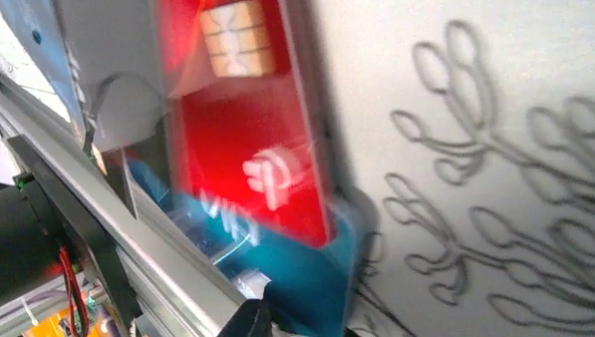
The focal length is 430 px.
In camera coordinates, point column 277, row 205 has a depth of 6.7 cm.
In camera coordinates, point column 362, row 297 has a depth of 6.1 cm.
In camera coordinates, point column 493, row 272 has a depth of 4.1 cm.
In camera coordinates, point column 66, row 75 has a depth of 13.6 cm.
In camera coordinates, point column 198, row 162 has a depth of 8.3 cm.
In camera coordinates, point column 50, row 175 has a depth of 24.1 cm.
